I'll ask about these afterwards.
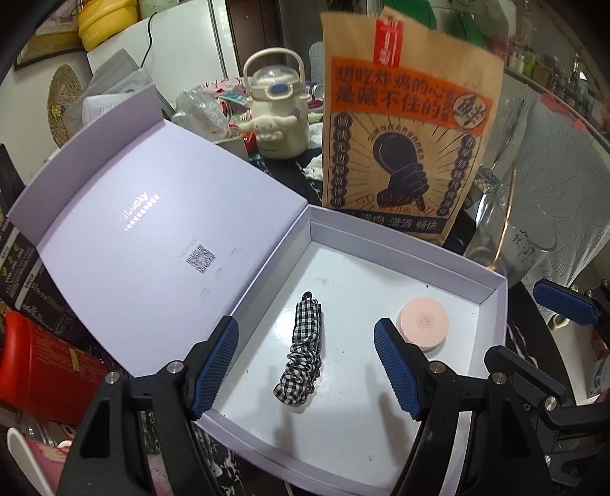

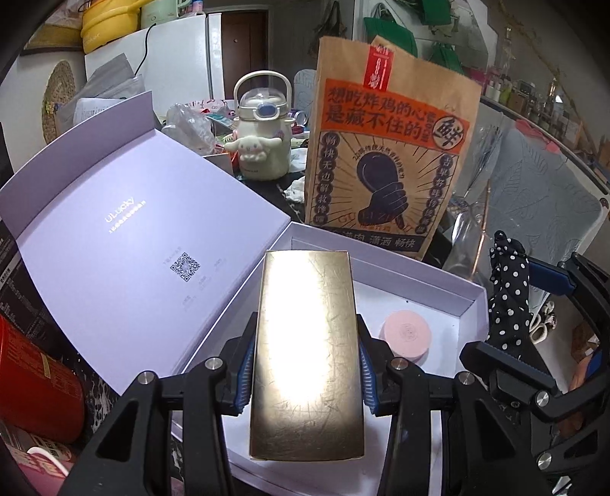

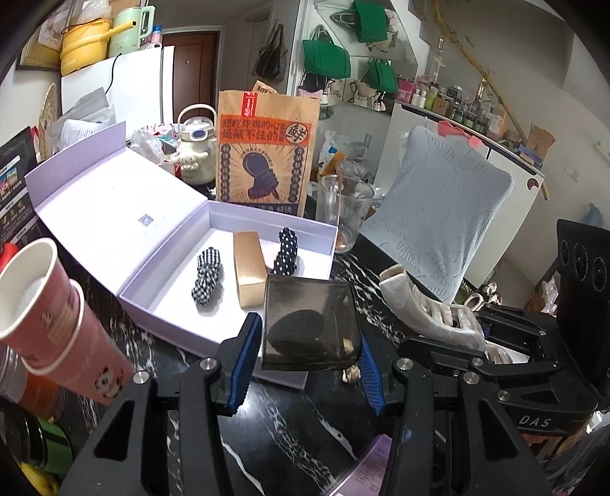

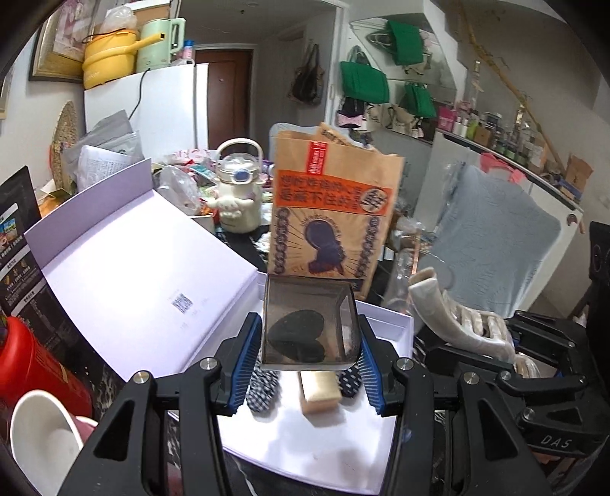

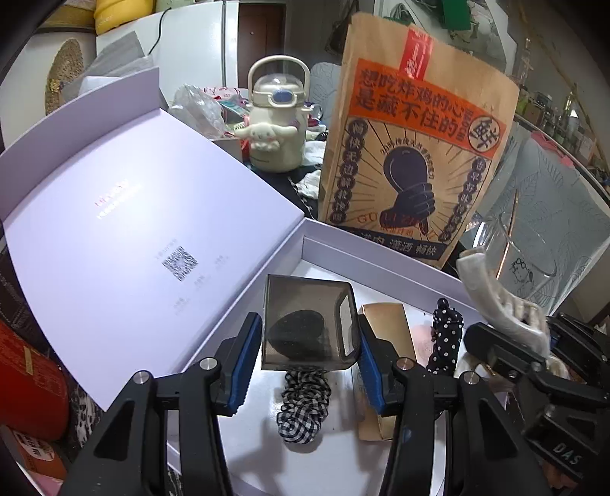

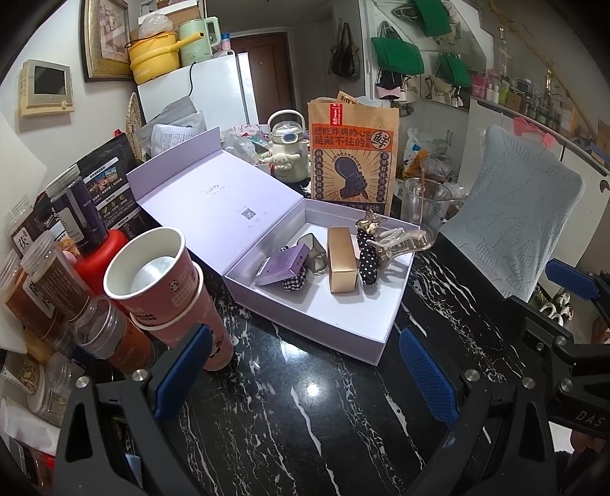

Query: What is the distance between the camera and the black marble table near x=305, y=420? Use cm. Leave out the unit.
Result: 21.3
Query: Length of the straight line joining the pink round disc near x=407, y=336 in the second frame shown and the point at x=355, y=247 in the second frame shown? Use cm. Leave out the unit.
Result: 10.0
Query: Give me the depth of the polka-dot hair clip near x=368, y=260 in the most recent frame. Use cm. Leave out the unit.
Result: 32.3
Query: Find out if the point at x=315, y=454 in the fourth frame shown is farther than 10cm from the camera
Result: Yep.
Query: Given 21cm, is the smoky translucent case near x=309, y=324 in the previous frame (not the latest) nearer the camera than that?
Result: Yep.
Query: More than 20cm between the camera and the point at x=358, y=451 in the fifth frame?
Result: Nope.
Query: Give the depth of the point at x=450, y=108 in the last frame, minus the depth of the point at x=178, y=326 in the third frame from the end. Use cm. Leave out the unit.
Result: 127.6
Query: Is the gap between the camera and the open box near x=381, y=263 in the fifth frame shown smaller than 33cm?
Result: Yep.
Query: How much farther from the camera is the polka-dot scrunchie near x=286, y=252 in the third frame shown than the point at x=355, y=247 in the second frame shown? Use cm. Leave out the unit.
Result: 7.3
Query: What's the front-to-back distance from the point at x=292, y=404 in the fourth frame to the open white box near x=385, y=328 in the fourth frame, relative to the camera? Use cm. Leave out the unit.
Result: 6.9
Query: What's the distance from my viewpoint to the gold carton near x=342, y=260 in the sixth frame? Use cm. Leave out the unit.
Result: 31.9
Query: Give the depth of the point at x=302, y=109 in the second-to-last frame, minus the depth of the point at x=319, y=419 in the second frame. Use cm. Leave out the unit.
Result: 22.4
